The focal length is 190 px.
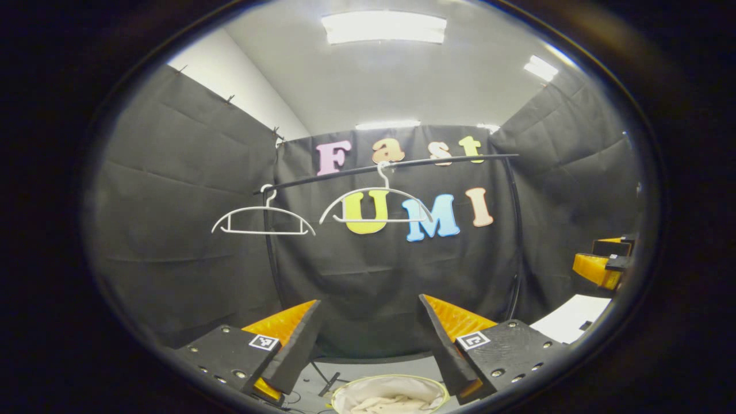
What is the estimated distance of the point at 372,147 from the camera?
1.390m

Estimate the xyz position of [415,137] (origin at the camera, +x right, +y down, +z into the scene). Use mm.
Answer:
(381, -664, 1344)

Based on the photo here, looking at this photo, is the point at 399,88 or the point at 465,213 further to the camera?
the point at 399,88

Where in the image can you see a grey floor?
(373, 368)

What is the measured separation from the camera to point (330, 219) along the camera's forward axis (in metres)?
1.173

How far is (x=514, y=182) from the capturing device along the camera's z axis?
1.009 metres

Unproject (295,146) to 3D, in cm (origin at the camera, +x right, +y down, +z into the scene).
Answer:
(-64.0, -63.0, 145.4)

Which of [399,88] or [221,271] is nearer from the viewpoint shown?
[221,271]

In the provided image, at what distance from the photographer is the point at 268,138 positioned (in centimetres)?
133.6

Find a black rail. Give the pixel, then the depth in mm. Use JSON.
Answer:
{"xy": [392, 165], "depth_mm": 566}

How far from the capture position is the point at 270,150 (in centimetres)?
135.2

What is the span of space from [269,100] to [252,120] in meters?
1.091

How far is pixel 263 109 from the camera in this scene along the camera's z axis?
1.637 meters

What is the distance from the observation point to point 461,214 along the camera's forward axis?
3.560 ft

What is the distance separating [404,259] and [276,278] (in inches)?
28.76

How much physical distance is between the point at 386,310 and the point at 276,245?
2.838 ft

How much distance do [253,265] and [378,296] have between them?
78.6cm

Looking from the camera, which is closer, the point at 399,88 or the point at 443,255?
the point at 443,255

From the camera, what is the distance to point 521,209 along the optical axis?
948mm
